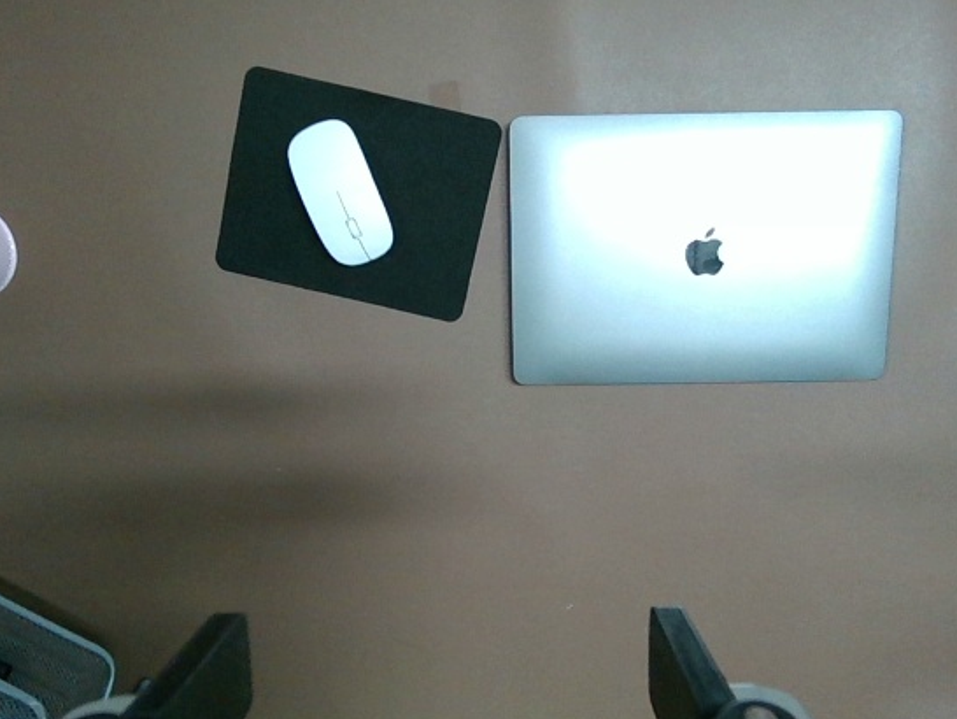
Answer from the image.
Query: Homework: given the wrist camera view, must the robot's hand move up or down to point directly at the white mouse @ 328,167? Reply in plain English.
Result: In this camera frame, the fingers aim at the white mouse @ 328,167 once they move up.
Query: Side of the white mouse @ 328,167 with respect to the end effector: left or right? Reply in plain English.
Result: To center on the white mouse @ 328,167, the arm must translate left.
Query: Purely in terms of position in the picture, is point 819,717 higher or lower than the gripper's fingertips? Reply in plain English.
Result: In the picture, point 819,717 appears lower than the gripper's fingertips.
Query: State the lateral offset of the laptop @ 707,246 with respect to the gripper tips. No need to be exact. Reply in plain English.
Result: The off-center distance of the laptop @ 707,246 from the gripper centerline is 18 centimetres to the right.
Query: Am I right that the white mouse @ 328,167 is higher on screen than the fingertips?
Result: Yes.
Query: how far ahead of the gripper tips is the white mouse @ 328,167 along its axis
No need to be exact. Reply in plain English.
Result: The fingertips would draw level with the white mouse @ 328,167 after a forward move of 37 centimetres.
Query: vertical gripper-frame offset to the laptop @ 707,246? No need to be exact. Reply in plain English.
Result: To line the gripper up with the laptop @ 707,246 in its own frame, it must move 13 centimetres up.
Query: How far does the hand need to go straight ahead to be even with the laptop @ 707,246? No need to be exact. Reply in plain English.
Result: For the fingertips to be even with the laptop @ 707,246, the arm must advance 39 centimetres.
